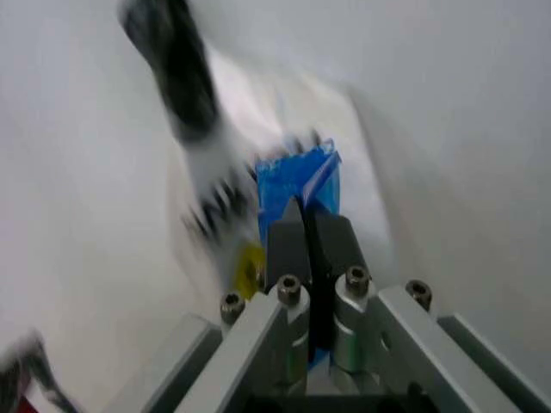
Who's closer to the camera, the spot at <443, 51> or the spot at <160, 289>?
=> The spot at <443, 51>.
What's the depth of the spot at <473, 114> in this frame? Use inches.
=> 10.5 inches.
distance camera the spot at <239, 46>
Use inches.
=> 11.4 inches.
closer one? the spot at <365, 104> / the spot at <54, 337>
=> The spot at <365, 104>.
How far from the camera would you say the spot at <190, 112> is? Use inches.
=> 11.4 inches.
